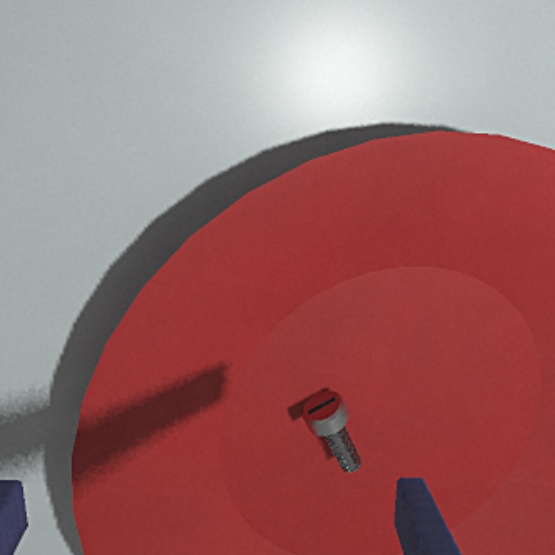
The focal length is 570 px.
Depth order question: does the bolt near (330, 424) come after pixel (69, 150) going away from the camera?
a. No b. Yes
b.
Depth order question: does pixel (320, 59) come after the plate near (445, 375) going away from the camera?
a. No b. Yes
a.
Depth order question: does pixel (134, 269) come after pixel (484, 499) going away from the camera?
a. Yes b. No
b.
